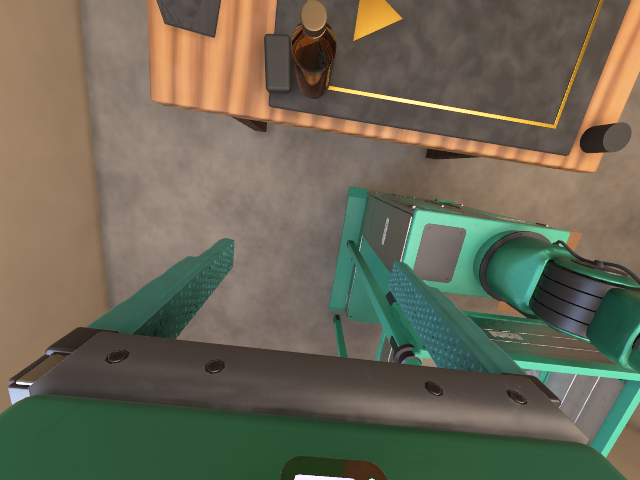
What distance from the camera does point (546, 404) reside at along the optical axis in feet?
0.23

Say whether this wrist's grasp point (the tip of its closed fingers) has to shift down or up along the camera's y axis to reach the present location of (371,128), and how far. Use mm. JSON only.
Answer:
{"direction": "up", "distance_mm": 272}

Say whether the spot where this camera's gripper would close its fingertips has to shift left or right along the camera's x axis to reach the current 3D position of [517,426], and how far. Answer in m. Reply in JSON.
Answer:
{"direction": "right", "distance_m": 0.053}

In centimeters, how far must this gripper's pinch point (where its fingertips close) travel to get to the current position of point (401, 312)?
43.0

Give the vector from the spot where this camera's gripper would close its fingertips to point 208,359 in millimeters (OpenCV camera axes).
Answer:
(-25, 12, -140)

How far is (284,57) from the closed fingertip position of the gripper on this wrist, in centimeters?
48.0

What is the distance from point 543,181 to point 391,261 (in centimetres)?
124.3

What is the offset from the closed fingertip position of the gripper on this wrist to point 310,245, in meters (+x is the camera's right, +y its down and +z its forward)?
(-0.049, 0.011, 1.227)

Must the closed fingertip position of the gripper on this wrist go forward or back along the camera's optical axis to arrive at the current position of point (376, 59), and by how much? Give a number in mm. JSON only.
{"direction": "forward", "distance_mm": 317}

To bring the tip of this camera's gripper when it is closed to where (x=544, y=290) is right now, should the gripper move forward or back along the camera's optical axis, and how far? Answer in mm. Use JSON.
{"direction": "forward", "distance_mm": 266}

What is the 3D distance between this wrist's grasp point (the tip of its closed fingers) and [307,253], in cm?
124.3

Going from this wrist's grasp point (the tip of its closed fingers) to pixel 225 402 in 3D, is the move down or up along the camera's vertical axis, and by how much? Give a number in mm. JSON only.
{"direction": "down", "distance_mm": 16}

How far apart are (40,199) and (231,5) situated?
3.790ft

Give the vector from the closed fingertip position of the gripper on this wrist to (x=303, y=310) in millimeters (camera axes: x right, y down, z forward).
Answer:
(-96, 411, 1343)

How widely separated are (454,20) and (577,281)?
54.0 cm

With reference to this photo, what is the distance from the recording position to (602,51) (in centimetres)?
53.0

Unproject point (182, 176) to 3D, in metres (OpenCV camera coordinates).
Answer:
(-0.711, -0.328, 1.312)

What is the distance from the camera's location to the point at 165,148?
50.07 inches

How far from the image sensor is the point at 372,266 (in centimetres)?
124.1

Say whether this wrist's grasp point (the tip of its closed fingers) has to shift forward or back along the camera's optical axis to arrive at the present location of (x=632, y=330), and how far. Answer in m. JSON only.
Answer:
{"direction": "forward", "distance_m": 0.129}
